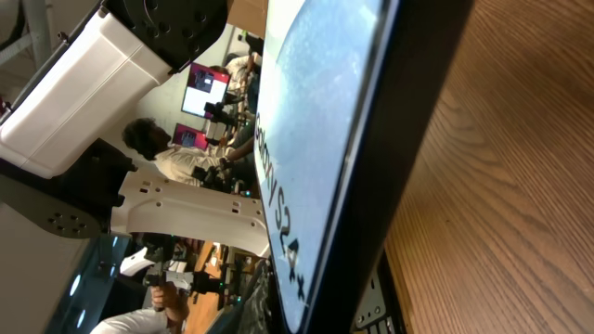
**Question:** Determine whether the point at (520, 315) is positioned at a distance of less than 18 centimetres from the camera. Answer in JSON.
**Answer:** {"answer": false}

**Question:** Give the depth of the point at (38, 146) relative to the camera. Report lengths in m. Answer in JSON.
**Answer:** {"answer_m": 0.257}

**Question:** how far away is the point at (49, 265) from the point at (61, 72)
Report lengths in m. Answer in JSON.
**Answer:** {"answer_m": 4.764}

